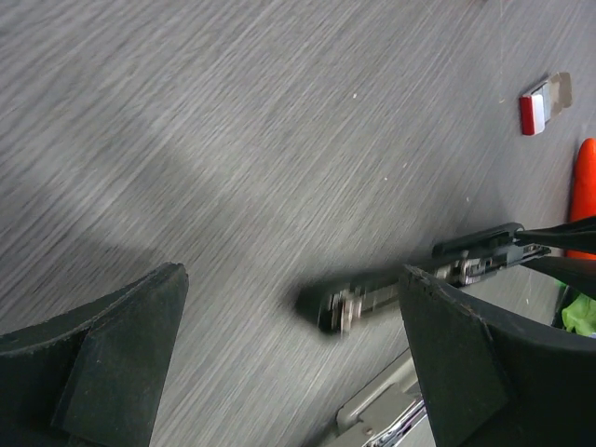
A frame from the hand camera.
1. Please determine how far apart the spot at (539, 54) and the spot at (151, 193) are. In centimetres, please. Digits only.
38.9
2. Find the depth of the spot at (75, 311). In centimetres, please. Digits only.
9.2
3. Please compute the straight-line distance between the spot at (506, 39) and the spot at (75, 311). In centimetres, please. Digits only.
36.9
